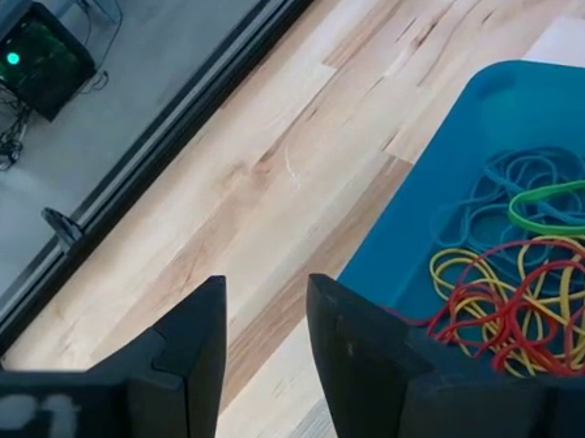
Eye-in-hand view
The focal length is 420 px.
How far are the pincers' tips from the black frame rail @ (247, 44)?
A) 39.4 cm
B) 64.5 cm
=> A
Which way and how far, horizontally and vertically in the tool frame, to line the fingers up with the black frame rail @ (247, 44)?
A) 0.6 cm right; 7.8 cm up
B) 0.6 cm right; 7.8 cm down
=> A
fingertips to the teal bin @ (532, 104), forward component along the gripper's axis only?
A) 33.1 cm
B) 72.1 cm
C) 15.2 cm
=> C
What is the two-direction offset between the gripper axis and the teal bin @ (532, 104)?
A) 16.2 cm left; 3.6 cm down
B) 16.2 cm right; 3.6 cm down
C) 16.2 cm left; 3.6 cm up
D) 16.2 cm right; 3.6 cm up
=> D
